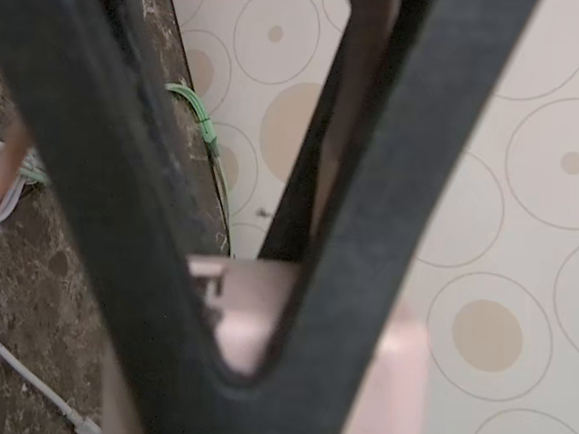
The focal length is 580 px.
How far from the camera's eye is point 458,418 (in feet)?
1.787

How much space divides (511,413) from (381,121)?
53.3 centimetres

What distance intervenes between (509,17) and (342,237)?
24mm

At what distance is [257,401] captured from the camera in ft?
0.205

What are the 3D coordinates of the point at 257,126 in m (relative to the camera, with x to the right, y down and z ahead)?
(-0.037, -0.095, 0.627)

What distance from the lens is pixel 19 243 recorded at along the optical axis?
35.7 cm

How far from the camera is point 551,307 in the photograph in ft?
1.680

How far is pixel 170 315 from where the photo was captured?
0.058 meters

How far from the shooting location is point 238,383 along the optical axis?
0.063 meters

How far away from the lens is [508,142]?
20.70 inches

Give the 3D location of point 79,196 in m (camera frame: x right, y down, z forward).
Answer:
(-0.019, -0.002, 0.051)

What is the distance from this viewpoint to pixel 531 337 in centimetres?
51.9

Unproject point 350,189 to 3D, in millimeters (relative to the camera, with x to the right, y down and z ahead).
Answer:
(6, -3, 56)

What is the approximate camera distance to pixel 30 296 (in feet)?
1.165

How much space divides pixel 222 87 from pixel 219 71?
1.9 cm
